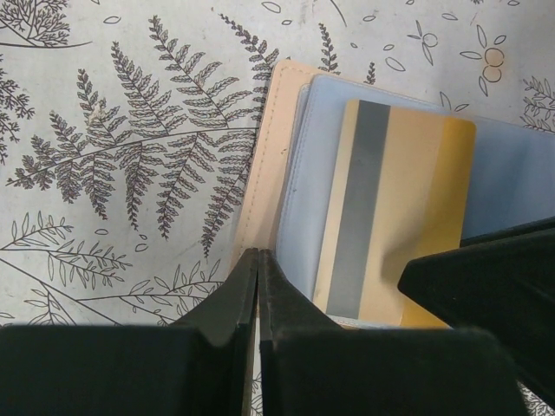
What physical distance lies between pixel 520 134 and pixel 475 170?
27 millimetres

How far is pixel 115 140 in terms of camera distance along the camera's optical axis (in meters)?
0.15

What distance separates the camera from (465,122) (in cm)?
15.3

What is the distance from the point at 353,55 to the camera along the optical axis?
0.17m

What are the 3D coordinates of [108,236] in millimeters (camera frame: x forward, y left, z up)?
(146, 67, -11)

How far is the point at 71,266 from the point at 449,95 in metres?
0.18

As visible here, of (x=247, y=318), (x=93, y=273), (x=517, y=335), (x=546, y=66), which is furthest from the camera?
(x=546, y=66)

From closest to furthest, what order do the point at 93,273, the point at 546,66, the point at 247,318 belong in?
the point at 247,318
the point at 93,273
the point at 546,66

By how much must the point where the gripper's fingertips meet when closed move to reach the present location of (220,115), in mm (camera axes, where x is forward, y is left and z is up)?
(6, 17, 59)

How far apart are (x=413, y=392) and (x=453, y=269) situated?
3.85 inches

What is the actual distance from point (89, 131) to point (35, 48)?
4.1cm

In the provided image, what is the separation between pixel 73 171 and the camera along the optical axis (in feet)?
0.48

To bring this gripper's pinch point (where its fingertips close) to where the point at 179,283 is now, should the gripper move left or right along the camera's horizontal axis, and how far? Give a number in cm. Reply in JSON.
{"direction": "left", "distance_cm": 3.3}

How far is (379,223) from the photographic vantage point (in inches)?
5.86

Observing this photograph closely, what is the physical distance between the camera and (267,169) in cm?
15.3

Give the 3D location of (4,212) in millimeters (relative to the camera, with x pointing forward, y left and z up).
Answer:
(142, 107, -2)

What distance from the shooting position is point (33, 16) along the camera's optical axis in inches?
5.83

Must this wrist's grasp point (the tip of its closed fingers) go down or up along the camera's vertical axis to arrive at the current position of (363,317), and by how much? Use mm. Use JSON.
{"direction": "down", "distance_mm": 23}

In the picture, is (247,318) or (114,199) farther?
(114,199)

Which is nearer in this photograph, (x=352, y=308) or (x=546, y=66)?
(x=352, y=308)

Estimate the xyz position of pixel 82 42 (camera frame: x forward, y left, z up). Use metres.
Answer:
(0.150, 0.080, 0.068)

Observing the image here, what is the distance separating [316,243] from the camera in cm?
14.6

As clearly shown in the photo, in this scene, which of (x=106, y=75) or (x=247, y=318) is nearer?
(x=247, y=318)

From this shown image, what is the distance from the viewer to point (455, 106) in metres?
0.17

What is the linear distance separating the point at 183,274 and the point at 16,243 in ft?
0.22

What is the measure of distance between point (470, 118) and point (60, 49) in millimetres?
178

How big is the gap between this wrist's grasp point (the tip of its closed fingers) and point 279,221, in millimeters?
17
